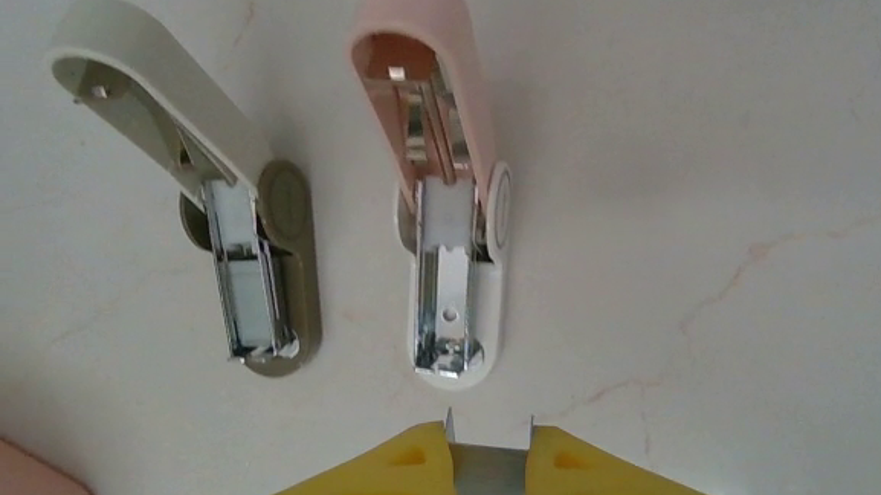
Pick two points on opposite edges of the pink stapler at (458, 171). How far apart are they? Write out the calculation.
True size: about 2.8 cm
Edge pixels: (398, 184), (503, 163)
Apparent size = sqrt((503 - 398)^2 + (184 - 163)^2) = 107 px
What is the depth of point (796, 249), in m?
0.159
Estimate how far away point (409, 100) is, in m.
0.127
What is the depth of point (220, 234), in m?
0.170
